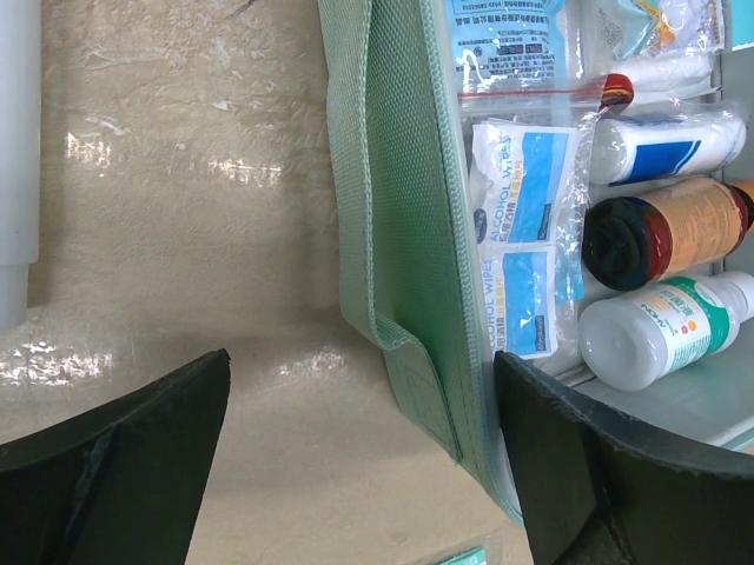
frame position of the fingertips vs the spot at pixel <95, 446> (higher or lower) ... Higher.
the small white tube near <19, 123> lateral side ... Left.
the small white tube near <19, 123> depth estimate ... 13.0 cm.
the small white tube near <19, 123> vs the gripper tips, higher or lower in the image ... Higher.
